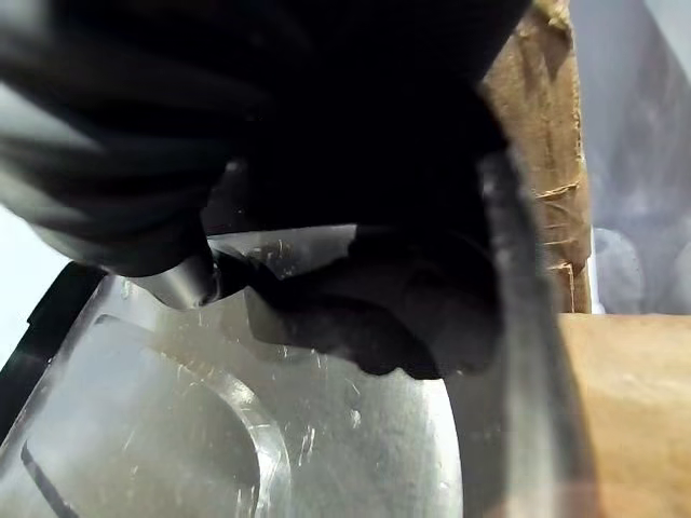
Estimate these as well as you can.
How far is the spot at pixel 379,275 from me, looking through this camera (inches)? Approximately 4.0 inches.
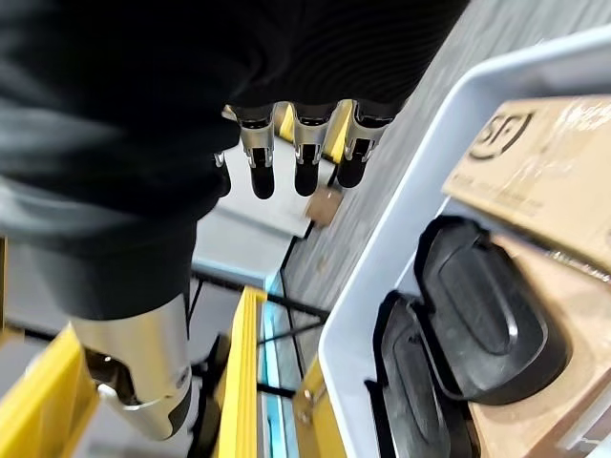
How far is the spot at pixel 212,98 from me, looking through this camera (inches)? Approximately 2.2 inches.
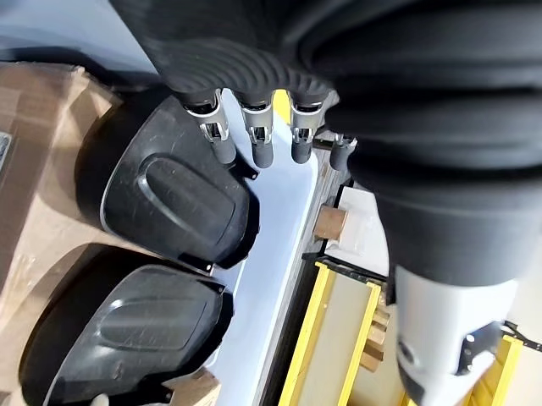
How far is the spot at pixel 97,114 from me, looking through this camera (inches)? Approximately 7.3 inches.
